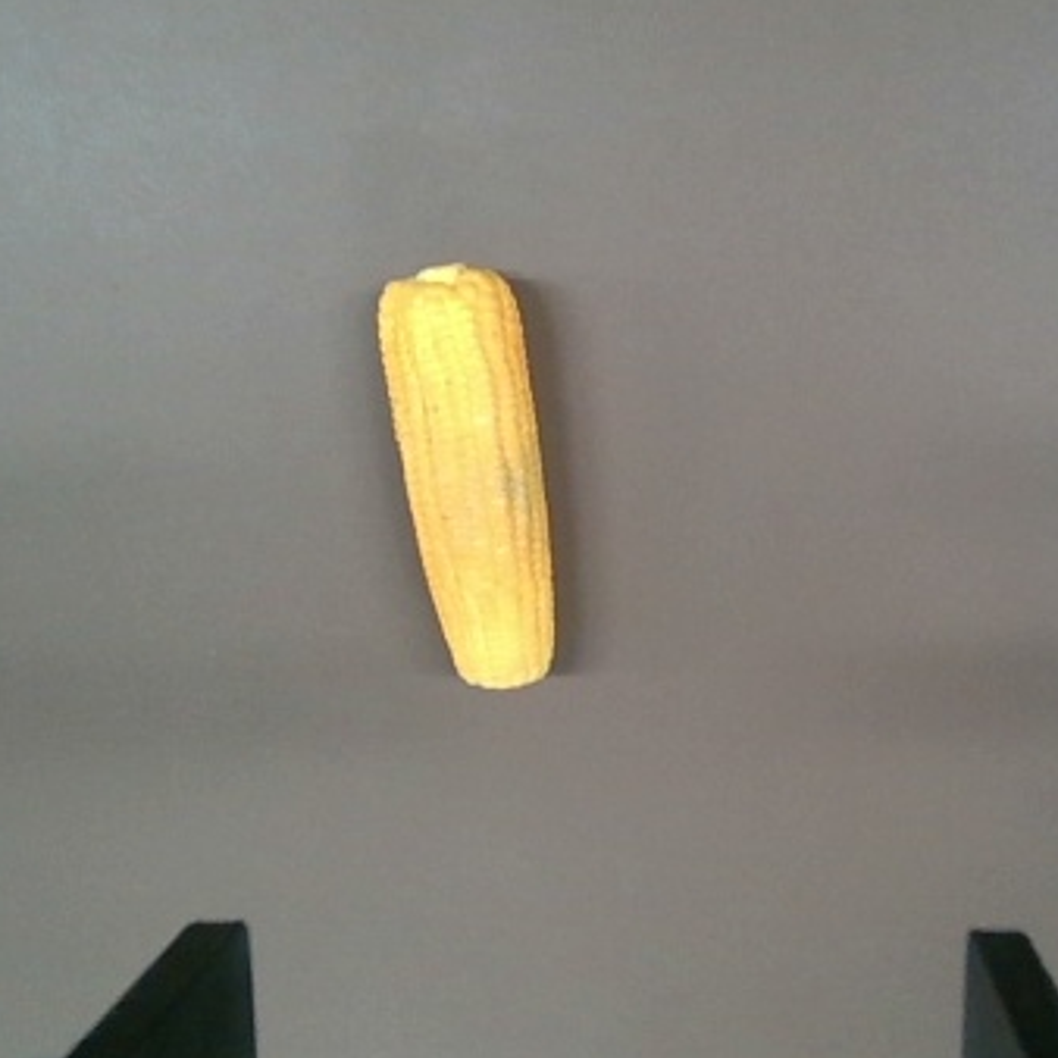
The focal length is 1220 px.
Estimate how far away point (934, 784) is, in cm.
49.3
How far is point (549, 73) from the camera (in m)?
0.43
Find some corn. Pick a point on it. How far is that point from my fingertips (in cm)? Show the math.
Where the fingertips would meet: pixel (620, 959), depth ~ 16.4 cm
Corn: pixel (452, 333), depth ~ 41.1 cm
Forward = object depth - fingertip depth = 41.1 - 16.4 = 24.7 cm
Right of the fingertips ~ -7.3 cm
Down from the fingertips ~ -12.3 cm
Distance = sqrt(forward**2 + right**2 + down**2) = sqrt(24.7**2 + (-7.3)**2 + (-12.3)**2) = 28.5 cm
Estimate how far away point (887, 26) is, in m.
0.43
